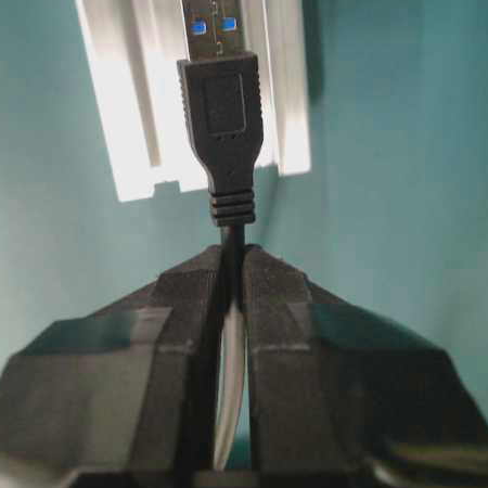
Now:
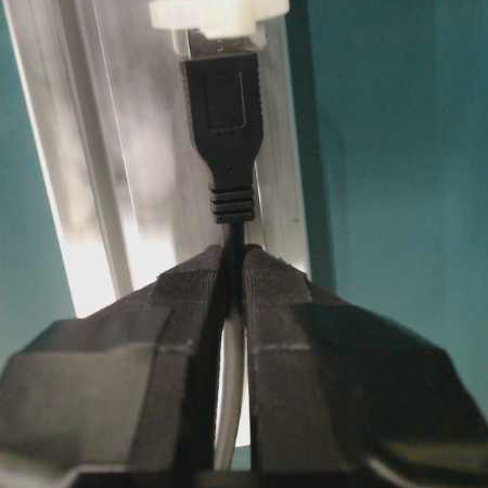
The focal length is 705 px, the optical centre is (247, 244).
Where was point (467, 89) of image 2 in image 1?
out of view
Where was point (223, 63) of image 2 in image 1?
moved
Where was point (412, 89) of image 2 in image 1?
out of view
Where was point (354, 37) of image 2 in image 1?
out of view
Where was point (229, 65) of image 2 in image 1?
moved
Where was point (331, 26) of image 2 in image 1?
out of view
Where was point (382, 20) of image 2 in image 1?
out of view
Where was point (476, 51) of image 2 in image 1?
out of view
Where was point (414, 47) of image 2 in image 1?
out of view
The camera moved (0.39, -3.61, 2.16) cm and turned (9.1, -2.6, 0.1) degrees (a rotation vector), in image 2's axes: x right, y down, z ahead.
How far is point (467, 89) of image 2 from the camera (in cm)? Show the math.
Same point in image 1: out of view, so can't triangulate
Estimated depth ≈ 19.7 cm
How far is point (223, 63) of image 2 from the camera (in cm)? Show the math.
Same point in image 1: it moved, so can't triangulate
Estimated depth ≈ 15.0 cm
